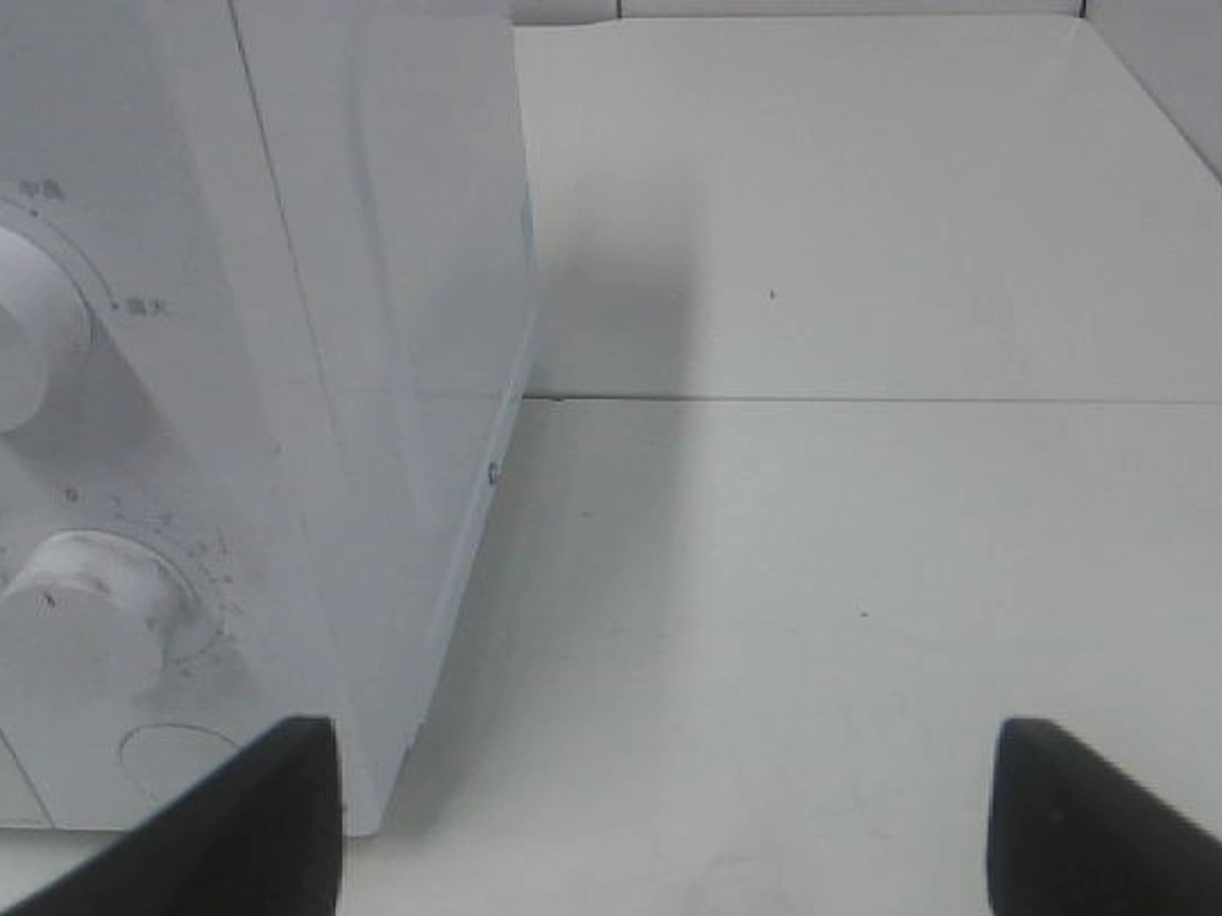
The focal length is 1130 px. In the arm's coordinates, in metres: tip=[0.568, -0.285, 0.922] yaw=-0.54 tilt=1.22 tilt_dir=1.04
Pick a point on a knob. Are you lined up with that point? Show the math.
Knob: at (17, 316)
Going straight down, the gripper lands: below the image
Gap right in the image ≈ -0.111 m
Gap up in the image ≈ 0.102 m
Image right, in the arm's axes = (cos(yaw), sin(yaw)) = (cos(-0.54), sin(-0.54)) = (0.858, -0.514)
Image up, in the arm's axes = (-sin(yaw), cos(yaw)) = (0.514, 0.858)
Move = gap right × image right + gap up × image up = -0.111 × (0.858, -0.514) + 0.102 × (0.514, 0.858) = (-0.043, 0.145) m
Target = tip + move = (0.568, -0.285) + (-0.043, 0.145) = (0.525, -0.140) m
Distance to move = √((-0.043)² + 0.145²) = 0.151 m
Lined up (within 0.02 m)? 0.151 ≥ 0.02, so no
